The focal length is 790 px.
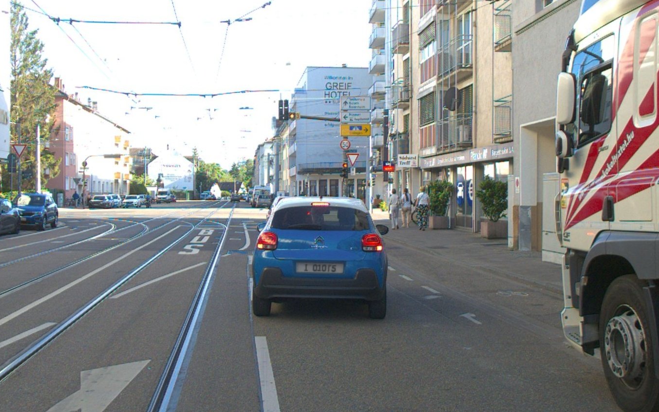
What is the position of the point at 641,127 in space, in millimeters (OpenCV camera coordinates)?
(2184, -523, 5627)

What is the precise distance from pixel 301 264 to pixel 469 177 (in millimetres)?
21875

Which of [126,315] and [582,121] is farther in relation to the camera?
[126,315]

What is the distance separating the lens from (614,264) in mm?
6290

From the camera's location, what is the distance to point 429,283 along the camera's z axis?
14154mm

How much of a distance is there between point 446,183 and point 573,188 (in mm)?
25228

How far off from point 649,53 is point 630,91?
1.11 feet

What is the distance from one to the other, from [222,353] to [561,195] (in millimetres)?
3391

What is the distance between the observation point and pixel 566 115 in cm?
651

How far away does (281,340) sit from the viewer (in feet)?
27.0

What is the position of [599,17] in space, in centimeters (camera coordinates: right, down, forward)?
(214, -143, 634)

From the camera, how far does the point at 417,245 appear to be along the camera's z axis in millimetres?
23426

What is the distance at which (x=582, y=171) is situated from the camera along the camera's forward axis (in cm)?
663

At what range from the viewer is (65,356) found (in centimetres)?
720

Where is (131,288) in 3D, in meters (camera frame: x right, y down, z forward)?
(-3.16, 1.25, 12.43)

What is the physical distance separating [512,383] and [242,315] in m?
4.06

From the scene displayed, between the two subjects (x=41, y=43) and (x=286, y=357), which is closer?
(x=286, y=357)

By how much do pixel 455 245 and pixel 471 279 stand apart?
7.97 m

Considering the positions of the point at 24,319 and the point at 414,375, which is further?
the point at 24,319

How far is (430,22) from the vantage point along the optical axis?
33.0 m

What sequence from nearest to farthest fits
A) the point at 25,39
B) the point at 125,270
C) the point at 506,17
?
the point at 125,270, the point at 506,17, the point at 25,39

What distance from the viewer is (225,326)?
29.5 ft

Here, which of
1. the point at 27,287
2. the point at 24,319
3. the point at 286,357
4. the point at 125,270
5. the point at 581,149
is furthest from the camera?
the point at 125,270
